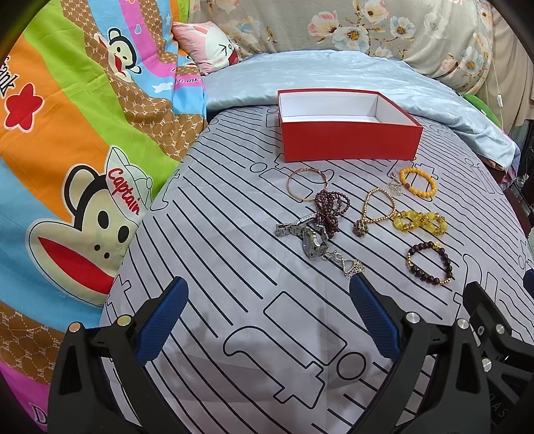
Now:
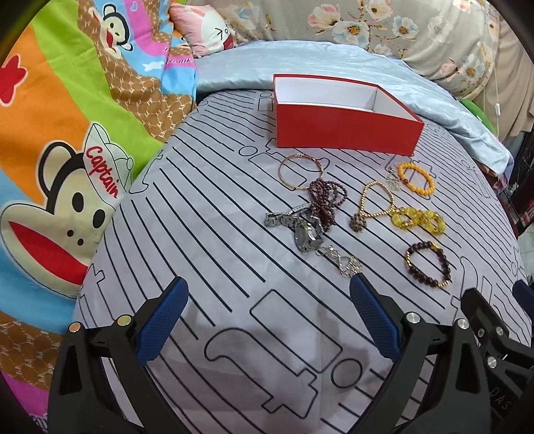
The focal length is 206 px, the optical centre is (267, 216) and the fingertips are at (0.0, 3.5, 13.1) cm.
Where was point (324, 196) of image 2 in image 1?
[329, 205]
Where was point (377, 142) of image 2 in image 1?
[379, 149]
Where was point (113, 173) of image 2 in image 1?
[134, 192]
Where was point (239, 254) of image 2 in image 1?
[253, 262]
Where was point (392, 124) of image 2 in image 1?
[393, 131]
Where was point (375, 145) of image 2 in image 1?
[377, 152]
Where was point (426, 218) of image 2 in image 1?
[426, 220]
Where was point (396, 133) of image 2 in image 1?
[397, 140]
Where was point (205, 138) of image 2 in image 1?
[218, 156]
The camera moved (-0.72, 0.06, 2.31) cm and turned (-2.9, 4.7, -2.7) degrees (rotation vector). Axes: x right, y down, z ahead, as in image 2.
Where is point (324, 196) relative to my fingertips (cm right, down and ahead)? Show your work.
In image 1: (329, 205)
Lens distortion: small
Corrected for the turn = (329, 205) rotated by (2.9, -4.7, 2.7) degrees = (312, 197)
Disparity in x = 312 − 324 = -12 px
Pixels from centre = 312 − 267 = 45 px
Depth = (focal length × move right − pixels from centre × move ahead) / disparity = (206 × (-0.72) − 45 × 2.31) / (-12) = (-148.32 − 103.95) / (-12) = -252.27 / (-12) = 21.0 cm
Right of the camera ≈ 6.1 cm
Down from the camera ≈ -2.2 cm
Offset = (right, down, depth) − fingertips = (6.1, -2.2, 21.0) − (0.0, 3.5, 13.1) = (6.1, -5.7, 7.9) cm
Is that point where the fingertips would close? no
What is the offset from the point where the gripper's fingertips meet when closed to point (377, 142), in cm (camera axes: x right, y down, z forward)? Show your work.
In image 1: (379, 149)
Lens distortion: large, but it mostly cancels out here
Corrected for the turn = (379, 149) rotated by (2.9, -4.7, 2.7) degrees = (363, 145)
Disparity in x = 363 − 377 = -14 px
Pixels from centre = 363 − 267 = 96 px
Depth = (focal length × move right − pixels from centre × move ahead) / disparity = (206 × (-0.72) − 96 × 2.31) / (-14) = (-148.32 − 221.76) / (-14) = -370.08 / (-14) = 26.4 cm
Right of the camera ≈ 16.7 cm
Down from the camera ≈ -11.3 cm
Offset = (right, down, depth) − fingertips = (16.7, -11.3, 26.4) − (0.0, 3.5, 13.1) = (16.7, -14.8, 13.3) cm
Is that point where the fingertips would close? no
